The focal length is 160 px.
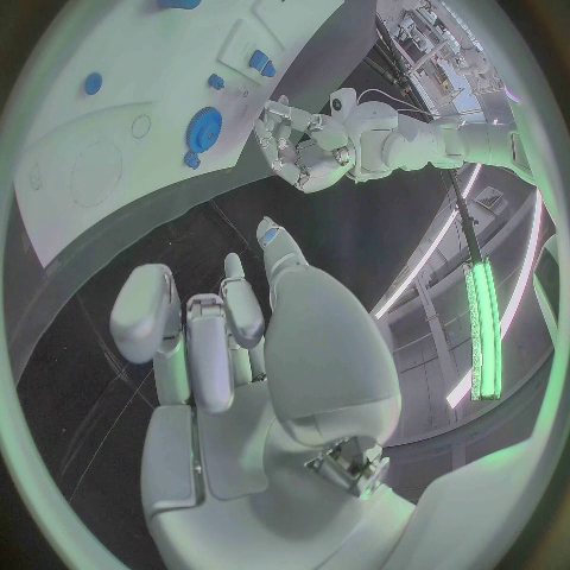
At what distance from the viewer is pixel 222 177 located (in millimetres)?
348

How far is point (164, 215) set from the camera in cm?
24.8

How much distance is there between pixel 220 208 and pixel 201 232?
5.92 inches

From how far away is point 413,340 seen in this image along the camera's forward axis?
6.436ft

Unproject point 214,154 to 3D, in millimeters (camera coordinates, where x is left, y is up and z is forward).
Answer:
(125, 200, 258)

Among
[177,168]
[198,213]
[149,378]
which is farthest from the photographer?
[198,213]

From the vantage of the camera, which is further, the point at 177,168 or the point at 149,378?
the point at 149,378

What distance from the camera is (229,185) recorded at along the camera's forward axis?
16.39 inches

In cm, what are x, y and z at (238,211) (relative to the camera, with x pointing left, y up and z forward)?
(21.7, 30.6, 79.9)

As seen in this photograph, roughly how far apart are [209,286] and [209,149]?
606mm

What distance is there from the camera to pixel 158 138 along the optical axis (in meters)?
0.133

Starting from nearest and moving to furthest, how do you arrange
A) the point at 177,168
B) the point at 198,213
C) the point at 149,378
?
the point at 177,168
the point at 149,378
the point at 198,213

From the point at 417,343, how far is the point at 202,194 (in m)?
2.924

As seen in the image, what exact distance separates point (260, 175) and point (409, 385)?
2.727m

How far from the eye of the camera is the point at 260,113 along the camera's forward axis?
26.6 centimetres

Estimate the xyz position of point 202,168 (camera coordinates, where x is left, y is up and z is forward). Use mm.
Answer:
(146, 178, 256)

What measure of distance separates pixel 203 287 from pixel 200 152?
62.0 cm

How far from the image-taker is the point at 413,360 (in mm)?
1824

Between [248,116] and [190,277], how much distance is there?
0.624 meters

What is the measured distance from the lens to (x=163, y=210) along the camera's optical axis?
23.6 centimetres

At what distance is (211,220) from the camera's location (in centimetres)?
76.1

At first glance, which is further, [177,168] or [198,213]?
[198,213]
